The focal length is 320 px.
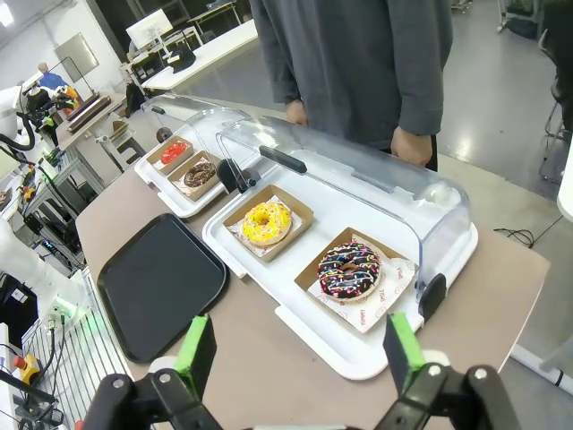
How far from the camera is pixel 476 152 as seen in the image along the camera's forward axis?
166.4 cm

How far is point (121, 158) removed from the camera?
2231 mm

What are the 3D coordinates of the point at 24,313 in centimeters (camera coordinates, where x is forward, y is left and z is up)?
(129.0, 142.5, -49.7)

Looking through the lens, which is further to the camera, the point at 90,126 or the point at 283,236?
the point at 90,126

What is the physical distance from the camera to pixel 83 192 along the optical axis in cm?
228.0

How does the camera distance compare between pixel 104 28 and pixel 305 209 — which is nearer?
pixel 305 209

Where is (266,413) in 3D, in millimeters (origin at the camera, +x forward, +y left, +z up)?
(394, 29, -266)

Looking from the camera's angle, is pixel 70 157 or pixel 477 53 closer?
pixel 70 157

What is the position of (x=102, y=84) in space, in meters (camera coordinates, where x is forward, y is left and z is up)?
(4.692, 3.245, 2.403)

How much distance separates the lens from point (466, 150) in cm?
170.2

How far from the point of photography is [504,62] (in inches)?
85.97

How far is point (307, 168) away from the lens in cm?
40.1

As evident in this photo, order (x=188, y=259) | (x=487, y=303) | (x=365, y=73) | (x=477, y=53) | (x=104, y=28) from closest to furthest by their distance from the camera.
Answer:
1. (x=487, y=303)
2. (x=365, y=73)
3. (x=188, y=259)
4. (x=477, y=53)
5. (x=104, y=28)

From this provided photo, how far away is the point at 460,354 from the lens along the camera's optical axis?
354 millimetres

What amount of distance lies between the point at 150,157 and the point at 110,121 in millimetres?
1583

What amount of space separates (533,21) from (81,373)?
4.602 metres

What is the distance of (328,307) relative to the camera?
18.01 inches

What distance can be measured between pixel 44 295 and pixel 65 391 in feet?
0.994

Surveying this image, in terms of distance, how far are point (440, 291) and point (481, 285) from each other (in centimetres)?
8.2

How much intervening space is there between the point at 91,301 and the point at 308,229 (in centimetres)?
74.5

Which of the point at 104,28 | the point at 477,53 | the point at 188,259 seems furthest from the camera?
the point at 104,28

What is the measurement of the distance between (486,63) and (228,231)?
2.870 m

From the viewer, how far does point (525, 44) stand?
229.9 centimetres
